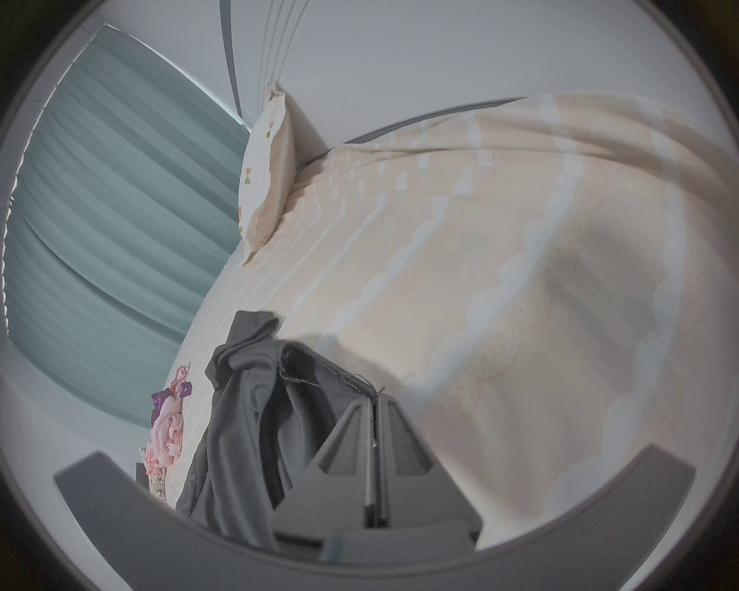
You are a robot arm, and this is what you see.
### Please verify whether the lens is less than 0.4 m from the surface at <457, 163>.
Options: No | Yes
Yes

### what is distance of the surface at <440, 452> to the camera
Options: 0.039 m | 0.071 m | 0.022 m
0.071 m

### Please report the distance between the lens and the surface at <406, 327>.
Options: 0.115 m | 0.063 m | 0.209 m | 0.035 m
0.115 m

### What's the distance from my viewpoint to the surface at <395, 118>?
Options: 0.076 m | 0.044 m | 0.131 m | 0.226 m
0.226 m

### Let me know the depth of the surface at <312, 202>.
Options: 0.364 m | 0.679 m | 1.267 m
0.364 m

### Give the depth of the surface at <351, 284> relative to the camera.
Options: 0.621 m | 1.199 m | 0.322 m | 0.167 m
0.167 m

### Is the surface at <204, 164> more distant from the camera than 0.5 m?
Options: No | Yes
Yes

### Tell me the distance between the surface at <457, 163> and the surface at <395, 118>.
Options: 0.153 m | 0.497 m | 0.276 m | 0.085 m
0.153 m

